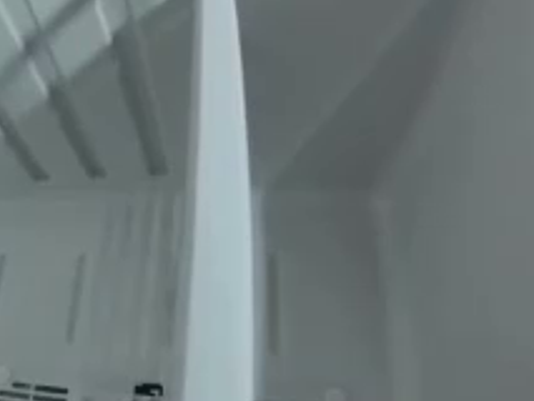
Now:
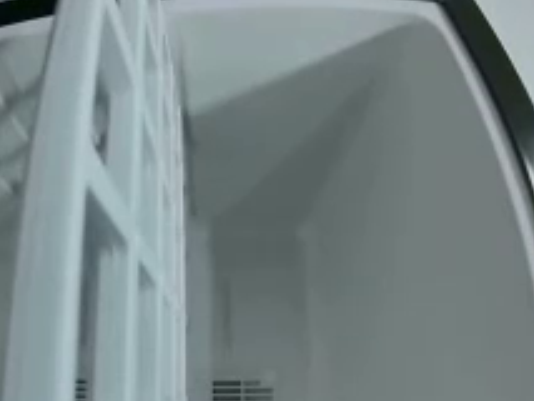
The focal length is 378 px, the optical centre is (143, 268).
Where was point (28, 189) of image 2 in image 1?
moved
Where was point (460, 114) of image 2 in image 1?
moved
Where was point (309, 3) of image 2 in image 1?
moved
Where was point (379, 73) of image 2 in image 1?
moved
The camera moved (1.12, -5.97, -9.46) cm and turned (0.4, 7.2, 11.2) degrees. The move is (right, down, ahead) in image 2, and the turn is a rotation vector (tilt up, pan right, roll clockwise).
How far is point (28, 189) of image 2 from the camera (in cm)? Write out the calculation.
Same point in image 1: it moved, so can't triangulate
Depth ~ 5.6 cm
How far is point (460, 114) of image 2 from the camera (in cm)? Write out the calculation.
Same point in image 1: it moved, so can't triangulate
Depth ~ 12.0 cm
